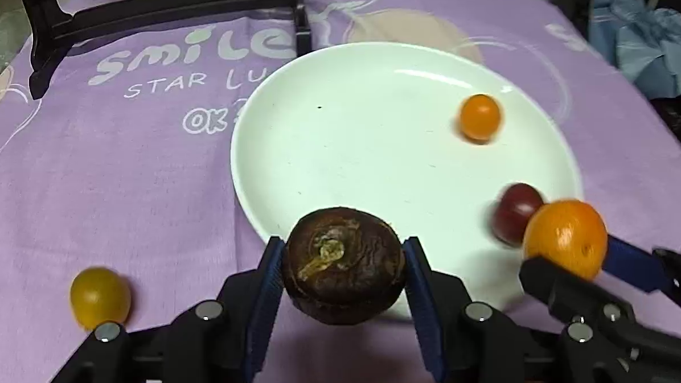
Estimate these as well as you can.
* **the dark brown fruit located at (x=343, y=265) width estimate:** 3.8 centimeters
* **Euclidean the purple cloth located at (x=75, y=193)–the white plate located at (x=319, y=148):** 20.2 centimeters
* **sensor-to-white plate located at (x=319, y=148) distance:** 26.4 centimeters
